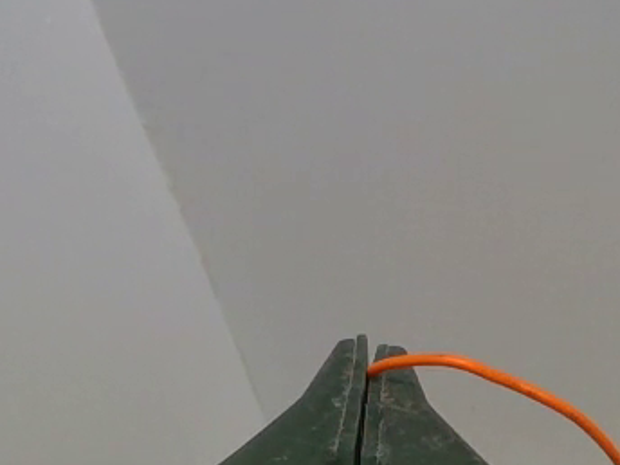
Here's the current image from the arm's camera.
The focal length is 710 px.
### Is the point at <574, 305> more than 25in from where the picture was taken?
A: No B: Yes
A

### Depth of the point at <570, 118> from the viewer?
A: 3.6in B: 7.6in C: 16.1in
C

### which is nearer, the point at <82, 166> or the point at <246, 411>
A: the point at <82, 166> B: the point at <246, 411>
A

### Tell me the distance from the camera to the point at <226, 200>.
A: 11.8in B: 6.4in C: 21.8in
C

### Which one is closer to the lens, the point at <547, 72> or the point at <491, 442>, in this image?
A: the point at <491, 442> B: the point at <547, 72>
B

